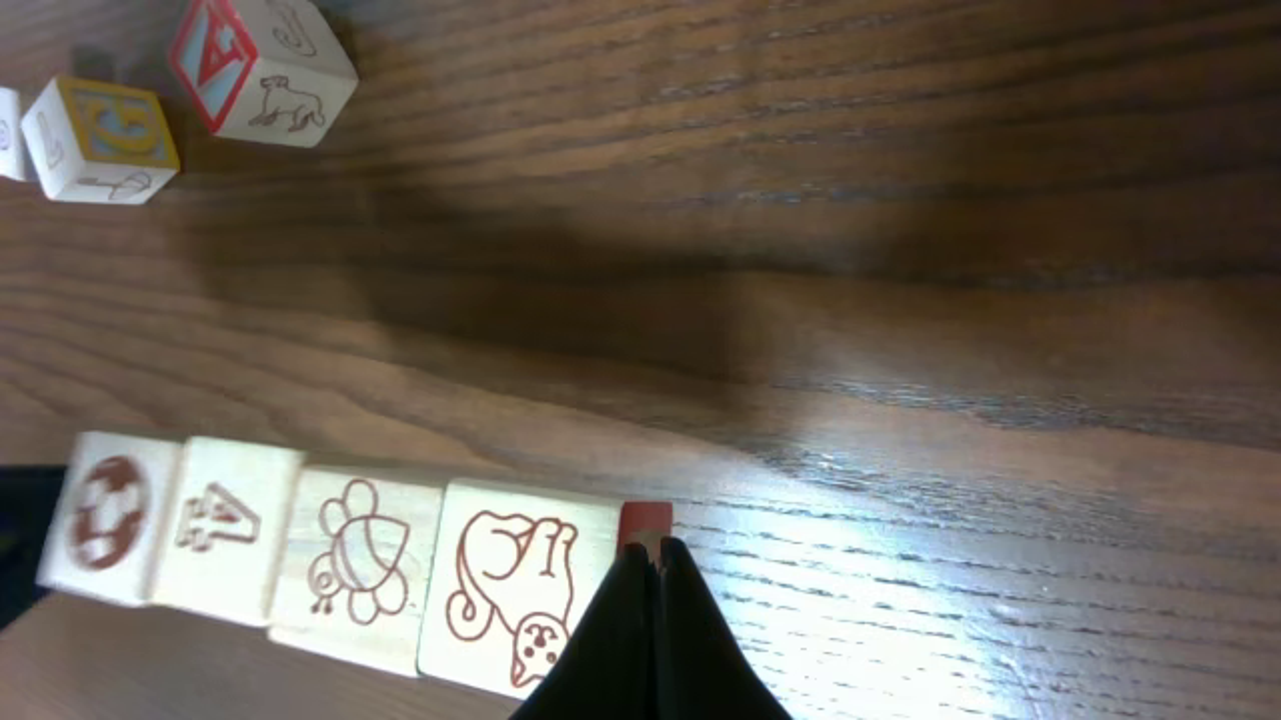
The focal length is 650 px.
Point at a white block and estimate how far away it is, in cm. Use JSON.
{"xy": [237, 477], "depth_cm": 11.6}
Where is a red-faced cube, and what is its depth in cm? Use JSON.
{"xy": [265, 71], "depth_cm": 16.1}
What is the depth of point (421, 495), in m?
0.102
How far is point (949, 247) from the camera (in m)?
0.122
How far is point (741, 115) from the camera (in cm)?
13.5
